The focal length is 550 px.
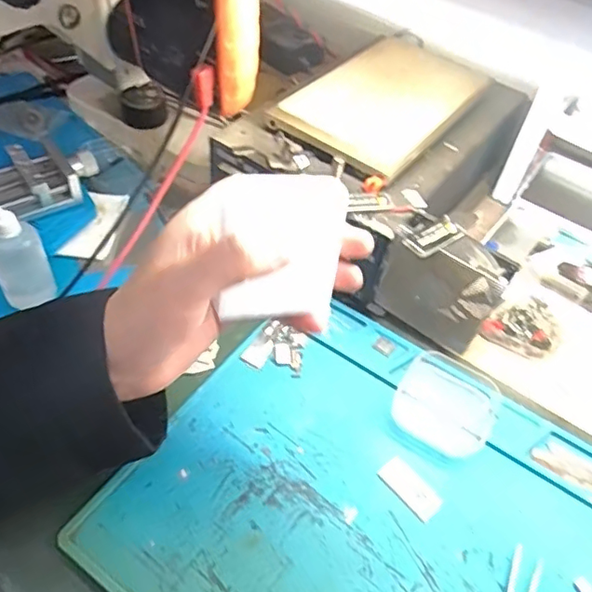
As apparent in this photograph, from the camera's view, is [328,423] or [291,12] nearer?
[328,423]

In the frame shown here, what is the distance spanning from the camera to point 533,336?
0.430 metres

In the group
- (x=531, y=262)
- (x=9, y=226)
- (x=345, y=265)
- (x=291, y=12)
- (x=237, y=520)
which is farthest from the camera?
(x=291, y=12)

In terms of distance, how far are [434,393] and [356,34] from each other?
0.408 m

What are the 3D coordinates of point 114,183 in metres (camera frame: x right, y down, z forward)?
(-0.170, -0.105, 0.517)

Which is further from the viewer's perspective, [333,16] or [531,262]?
[333,16]

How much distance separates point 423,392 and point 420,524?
86 millimetres

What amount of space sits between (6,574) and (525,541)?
29.5 centimetres

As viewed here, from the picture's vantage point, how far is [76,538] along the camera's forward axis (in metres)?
0.310

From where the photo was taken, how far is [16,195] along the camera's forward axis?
0.429m

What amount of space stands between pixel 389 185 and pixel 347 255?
12.8 cm

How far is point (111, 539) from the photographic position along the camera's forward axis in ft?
1.024

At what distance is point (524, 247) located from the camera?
507mm

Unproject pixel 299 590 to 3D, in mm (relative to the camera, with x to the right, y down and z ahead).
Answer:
(2, 163, 304)

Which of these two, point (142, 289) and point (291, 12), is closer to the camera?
point (142, 289)

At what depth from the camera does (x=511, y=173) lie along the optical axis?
0.517 meters

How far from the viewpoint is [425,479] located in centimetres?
35.0

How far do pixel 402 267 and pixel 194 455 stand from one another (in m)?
0.191

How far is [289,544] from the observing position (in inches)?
12.54

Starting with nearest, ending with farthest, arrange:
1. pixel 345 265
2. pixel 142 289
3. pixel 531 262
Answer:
pixel 142 289 < pixel 345 265 < pixel 531 262

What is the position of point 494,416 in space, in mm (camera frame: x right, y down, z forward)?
(135, 82, 374)

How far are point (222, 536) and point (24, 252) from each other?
233mm

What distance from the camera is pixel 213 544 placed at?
315 millimetres
